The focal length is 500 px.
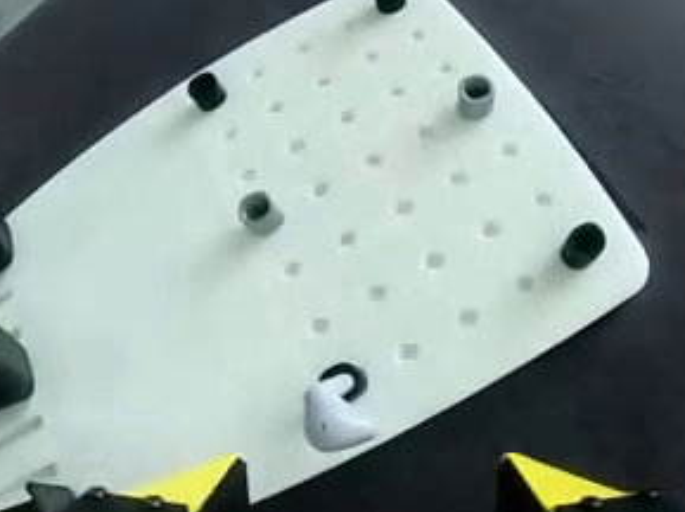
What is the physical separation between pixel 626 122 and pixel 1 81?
0.343 meters

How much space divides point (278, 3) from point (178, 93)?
0.204 feet

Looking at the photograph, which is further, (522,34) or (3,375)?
(522,34)

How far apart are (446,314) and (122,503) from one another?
4.09 inches

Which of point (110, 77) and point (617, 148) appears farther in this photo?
point (110, 77)

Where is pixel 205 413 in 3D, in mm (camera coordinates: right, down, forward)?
(-45, 50, 153)

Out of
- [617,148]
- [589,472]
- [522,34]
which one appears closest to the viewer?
[589,472]

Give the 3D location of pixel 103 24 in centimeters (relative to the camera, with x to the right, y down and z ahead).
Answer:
(-13.7, -13.1, 23.9)

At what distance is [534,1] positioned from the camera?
0.593 feet

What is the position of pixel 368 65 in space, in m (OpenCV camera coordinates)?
(0.009, -0.072, 0.180)

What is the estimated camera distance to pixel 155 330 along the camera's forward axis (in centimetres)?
16.6

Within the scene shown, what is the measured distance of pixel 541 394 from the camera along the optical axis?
13.7cm

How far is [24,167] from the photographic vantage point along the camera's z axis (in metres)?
0.219

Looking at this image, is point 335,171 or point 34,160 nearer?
point 335,171

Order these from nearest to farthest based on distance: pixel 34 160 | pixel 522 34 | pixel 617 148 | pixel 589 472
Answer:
pixel 589 472, pixel 617 148, pixel 522 34, pixel 34 160

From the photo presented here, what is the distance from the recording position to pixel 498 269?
0.483ft

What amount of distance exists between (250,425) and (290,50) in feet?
0.464

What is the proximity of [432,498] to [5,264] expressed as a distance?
0.650 feet

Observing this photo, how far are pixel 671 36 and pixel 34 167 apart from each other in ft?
0.985

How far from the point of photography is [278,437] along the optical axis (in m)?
0.146

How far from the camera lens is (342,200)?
0.165m

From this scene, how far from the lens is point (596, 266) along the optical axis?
0.141 meters

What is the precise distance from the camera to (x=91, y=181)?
0.635ft
